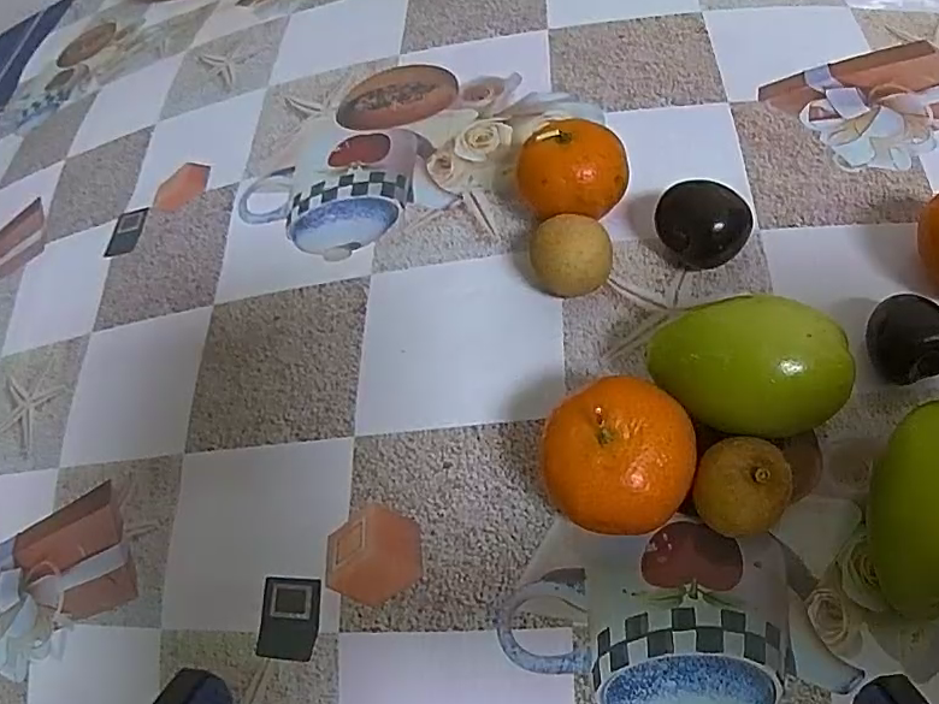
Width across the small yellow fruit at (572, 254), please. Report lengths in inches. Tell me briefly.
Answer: The small yellow fruit at (572, 254): about 1.0 inches.
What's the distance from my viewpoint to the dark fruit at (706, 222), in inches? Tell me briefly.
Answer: Close to 8.2 inches.
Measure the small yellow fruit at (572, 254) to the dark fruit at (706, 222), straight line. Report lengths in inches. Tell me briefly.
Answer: About 1.6 inches.
